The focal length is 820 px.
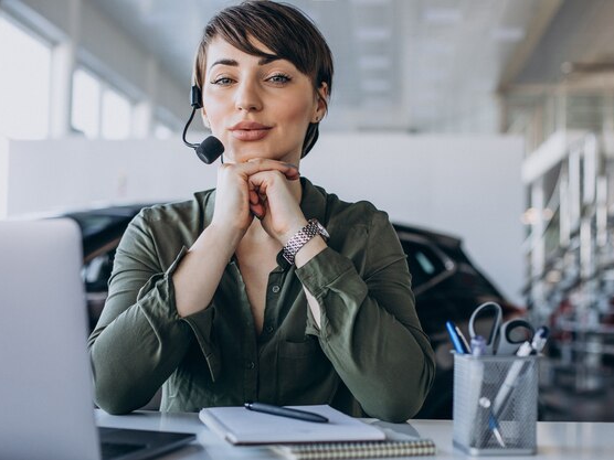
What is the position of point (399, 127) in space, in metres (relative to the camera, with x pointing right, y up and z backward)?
(2.12, 2.36, -18.90)

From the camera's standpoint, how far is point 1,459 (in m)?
0.73

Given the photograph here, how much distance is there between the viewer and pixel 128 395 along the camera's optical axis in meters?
1.19

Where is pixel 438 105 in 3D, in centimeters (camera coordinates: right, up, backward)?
(269, 254, -1677)

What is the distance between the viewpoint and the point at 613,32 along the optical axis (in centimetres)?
1258

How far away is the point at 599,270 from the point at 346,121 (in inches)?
464

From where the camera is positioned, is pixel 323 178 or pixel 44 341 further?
pixel 323 178

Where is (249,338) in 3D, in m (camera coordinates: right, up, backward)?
(-0.09, -0.18, -1.33)

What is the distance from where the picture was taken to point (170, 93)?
15.0 meters

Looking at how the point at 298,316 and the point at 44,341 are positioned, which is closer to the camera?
the point at 44,341

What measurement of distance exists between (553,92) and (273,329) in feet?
46.8

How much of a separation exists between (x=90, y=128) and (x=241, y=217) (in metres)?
10.7

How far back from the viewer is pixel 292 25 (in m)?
1.41

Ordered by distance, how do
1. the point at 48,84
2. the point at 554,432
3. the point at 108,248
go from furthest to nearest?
the point at 48,84 > the point at 108,248 > the point at 554,432

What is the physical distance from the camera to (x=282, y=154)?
4.56 feet

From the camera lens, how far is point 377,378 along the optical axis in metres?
1.18

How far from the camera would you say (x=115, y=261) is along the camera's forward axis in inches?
54.5

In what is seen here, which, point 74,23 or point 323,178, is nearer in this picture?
point 323,178

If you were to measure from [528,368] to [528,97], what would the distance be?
15940 millimetres

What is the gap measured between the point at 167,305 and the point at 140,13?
10.8m

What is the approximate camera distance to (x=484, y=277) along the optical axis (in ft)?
10.5

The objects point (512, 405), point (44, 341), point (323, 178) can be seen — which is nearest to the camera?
point (44, 341)

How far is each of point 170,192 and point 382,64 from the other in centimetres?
789
